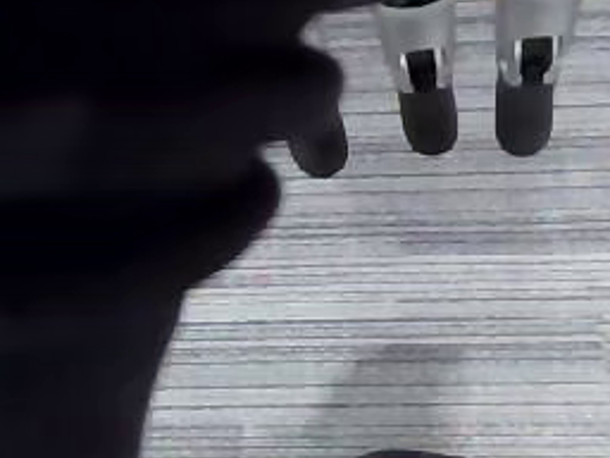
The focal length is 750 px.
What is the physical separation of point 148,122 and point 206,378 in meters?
0.565

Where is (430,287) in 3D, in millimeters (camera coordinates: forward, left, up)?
(590, -100, -46)

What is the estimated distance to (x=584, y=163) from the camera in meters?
0.601

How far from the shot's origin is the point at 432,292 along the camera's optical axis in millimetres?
590

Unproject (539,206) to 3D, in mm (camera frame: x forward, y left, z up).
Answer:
(596, -191, 18)

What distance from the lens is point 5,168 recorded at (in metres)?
0.049

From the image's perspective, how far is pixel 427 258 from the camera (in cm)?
59.5

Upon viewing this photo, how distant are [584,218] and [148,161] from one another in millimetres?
589

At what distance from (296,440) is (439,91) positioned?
435 millimetres

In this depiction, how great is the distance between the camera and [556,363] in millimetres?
571

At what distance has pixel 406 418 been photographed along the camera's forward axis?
1.883 ft

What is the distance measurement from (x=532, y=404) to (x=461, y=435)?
60 millimetres

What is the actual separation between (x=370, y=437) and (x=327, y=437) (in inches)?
1.29

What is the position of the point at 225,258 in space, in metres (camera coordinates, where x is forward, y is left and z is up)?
(0.064, 0.007, -0.002)

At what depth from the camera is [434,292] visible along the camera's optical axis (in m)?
0.589

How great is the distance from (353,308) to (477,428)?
5.19 inches

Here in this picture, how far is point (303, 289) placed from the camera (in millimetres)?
605

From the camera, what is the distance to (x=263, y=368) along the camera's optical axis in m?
0.595
